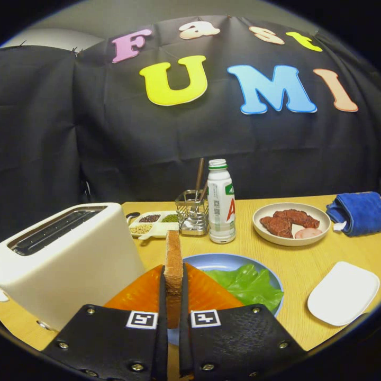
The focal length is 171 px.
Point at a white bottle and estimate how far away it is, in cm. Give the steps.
Location: (221, 203)
Opposite edges: (207, 201), (234, 200)
Apparent size = sqrt((234 - 207)**2 + (201 - 200)**2) = 27 px
Real size ~ 5.6 cm
Distance = focal length * real size / apparent size = 171 * 5.6 / 27 = 35.5 cm
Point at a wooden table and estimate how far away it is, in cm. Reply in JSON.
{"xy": [308, 255], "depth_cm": 24.3}
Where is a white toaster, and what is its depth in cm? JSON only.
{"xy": [65, 257], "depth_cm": 12.5}
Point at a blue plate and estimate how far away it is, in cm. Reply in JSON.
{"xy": [221, 261], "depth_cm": 28.2}
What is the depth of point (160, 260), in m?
0.329
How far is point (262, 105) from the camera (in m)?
0.545
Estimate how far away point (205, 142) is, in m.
0.666
